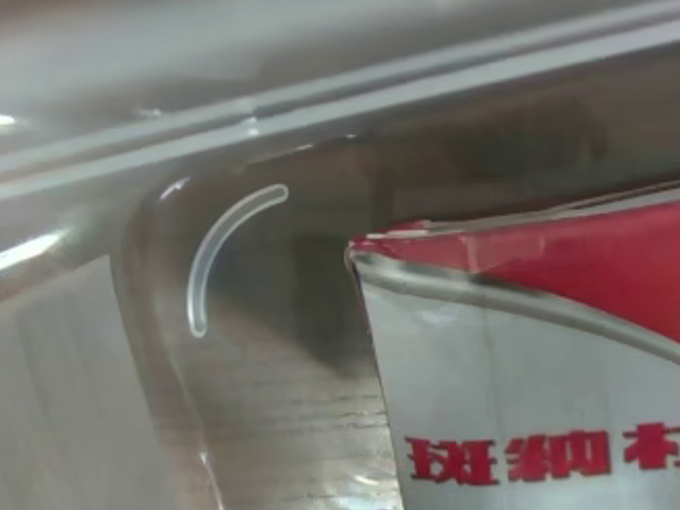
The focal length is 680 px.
(1) Let me know the depth of the surface at (x=247, y=380). I need it in centimetres.
Solution: 12.1 cm
(2) 5.6 cm: is the surface at (x=618, y=150) farther than that from the camera?
Solution: Yes
(3) Distance of the surface at (x=324, y=492) from the lens? I need it in centimetres.
Solution: 12.3 cm
(4) Let me know the depth of the surface at (x=40, y=156). I need it in centimetres.
Solution: 11.5 cm
(5) If you measured straight from the surface at (x=3, y=133) to the surface at (x=618, y=150) with a ruler, what would you get? I need it in centimetres.
Solution: 10.0 cm
(6) Kindly provide the distance between the surface at (x=44, y=139) and the surface at (x=637, y=121). I need it in centimetres.
Solution: 9.5 cm
